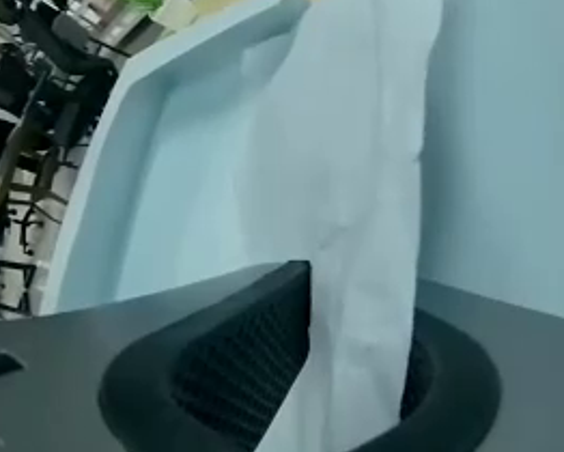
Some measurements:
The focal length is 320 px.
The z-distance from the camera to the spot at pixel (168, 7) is 34 centimeters.
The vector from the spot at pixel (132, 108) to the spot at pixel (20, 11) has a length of 194 centimeters.
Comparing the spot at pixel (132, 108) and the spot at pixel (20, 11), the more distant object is the spot at pixel (20, 11).
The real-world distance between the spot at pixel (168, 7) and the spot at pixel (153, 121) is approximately 18 centimeters.
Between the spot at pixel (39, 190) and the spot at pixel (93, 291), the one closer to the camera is the spot at pixel (93, 291).
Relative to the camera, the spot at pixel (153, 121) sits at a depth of 29 centimeters.
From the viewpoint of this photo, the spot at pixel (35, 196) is 218 centimeters away.
